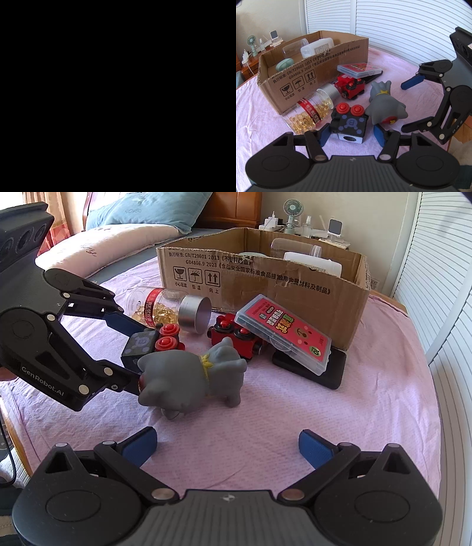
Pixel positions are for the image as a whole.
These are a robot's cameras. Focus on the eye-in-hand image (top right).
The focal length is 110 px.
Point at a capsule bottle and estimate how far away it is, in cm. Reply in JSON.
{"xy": [309, 113], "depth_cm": 13.5}
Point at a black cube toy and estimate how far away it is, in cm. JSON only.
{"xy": [350, 125], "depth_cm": 13.7}
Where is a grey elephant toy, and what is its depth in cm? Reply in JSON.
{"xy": [383, 106], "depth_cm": 14.2}
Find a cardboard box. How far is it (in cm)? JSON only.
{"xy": [309, 73], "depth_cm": 17.8}
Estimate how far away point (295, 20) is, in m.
0.886
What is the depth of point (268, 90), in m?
0.133
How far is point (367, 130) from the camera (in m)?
0.162
